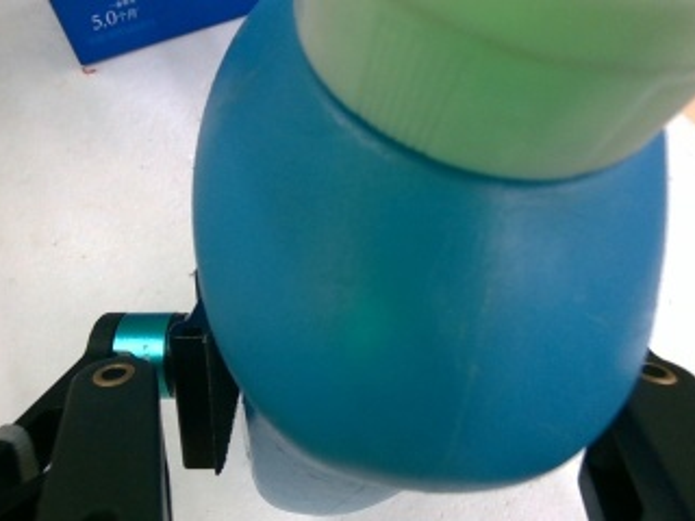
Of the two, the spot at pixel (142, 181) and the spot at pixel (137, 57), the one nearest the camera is the spot at pixel (142, 181).
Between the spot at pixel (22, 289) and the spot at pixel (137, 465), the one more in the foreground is the spot at pixel (137, 465).
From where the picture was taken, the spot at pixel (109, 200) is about 276 mm away.
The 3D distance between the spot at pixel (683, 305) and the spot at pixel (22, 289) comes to 367 mm.
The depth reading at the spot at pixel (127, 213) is 273 mm.
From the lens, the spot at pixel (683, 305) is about 279 mm away.
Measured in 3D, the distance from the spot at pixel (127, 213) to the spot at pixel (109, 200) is 15 mm.
